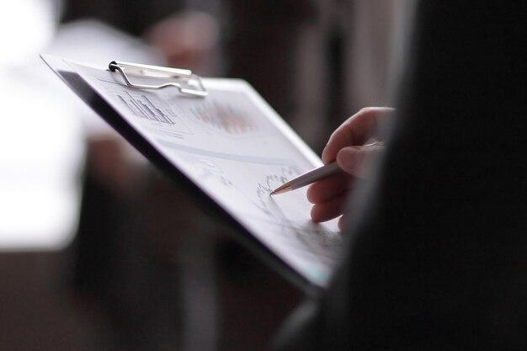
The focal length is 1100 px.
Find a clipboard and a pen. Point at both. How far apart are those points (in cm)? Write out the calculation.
Clipboard: at (218, 156), depth ≈ 82.3 cm
Pen: at (314, 175), depth ≈ 85.3 cm
Difference in the image plane ≈ 7.5 cm
Depth difference = 85.3 - 82.3 = 3.0 cm
Total distance = sqrt(difference in the image plane^2 + depth difference^2) = sqrt(7.5^2 + 3.0^2) = 8.1 cm
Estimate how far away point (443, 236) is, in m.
0.614
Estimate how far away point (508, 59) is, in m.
0.606
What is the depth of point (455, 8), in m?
0.610
